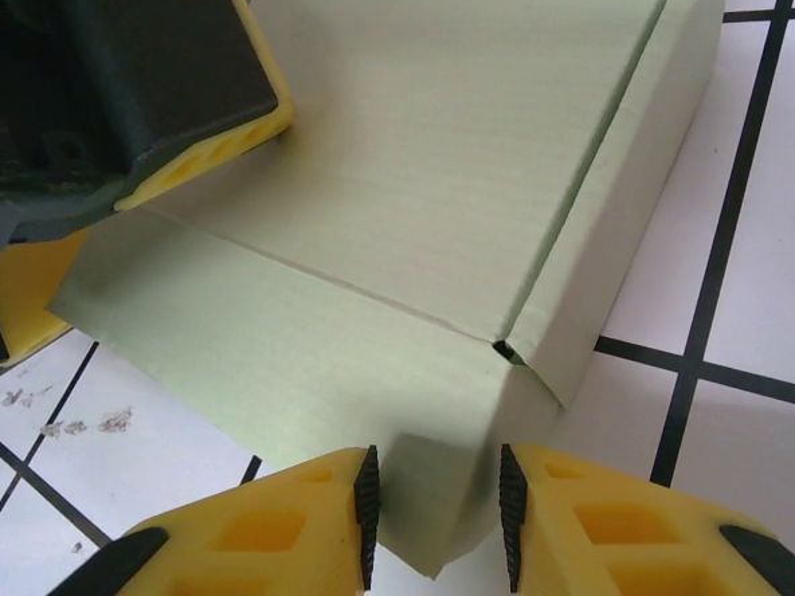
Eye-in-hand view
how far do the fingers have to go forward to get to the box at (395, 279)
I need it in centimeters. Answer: Roughly 2.6 cm ahead of the tips.
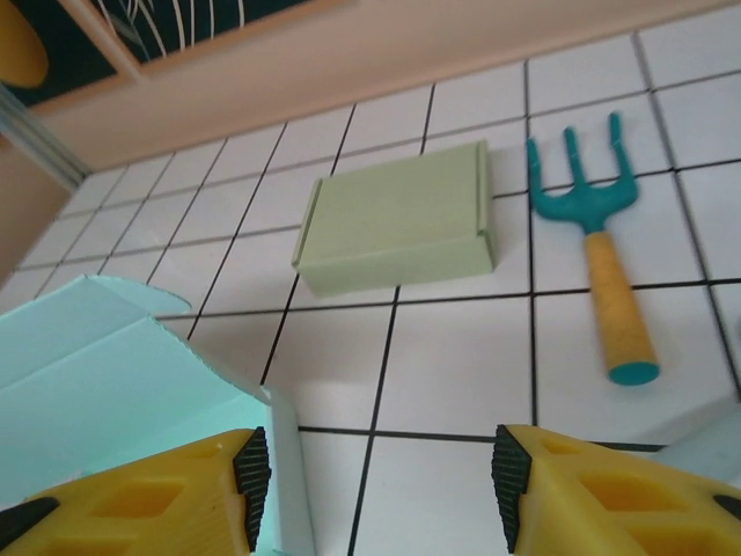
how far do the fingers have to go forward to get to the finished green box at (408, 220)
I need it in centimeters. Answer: Roughly 25.7 cm ahead of the tips.
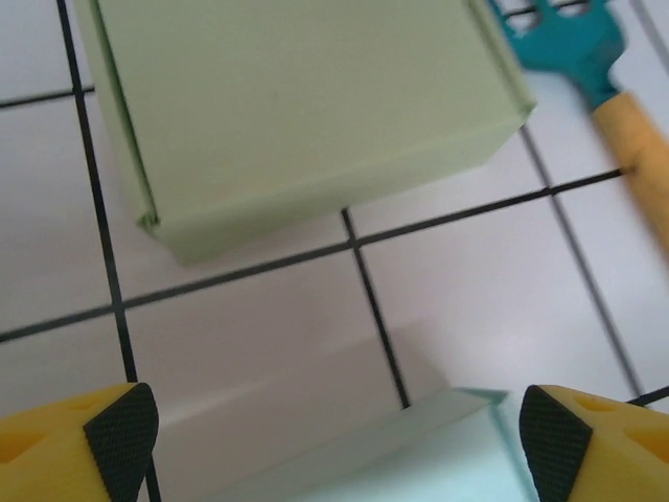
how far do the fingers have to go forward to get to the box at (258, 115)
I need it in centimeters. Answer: Roughly 8.3 cm ahead of the tips.
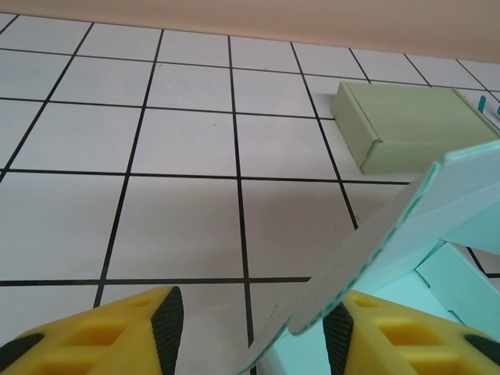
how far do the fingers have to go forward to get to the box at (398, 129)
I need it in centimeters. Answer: Roughly 22.9 cm ahead of the tips.
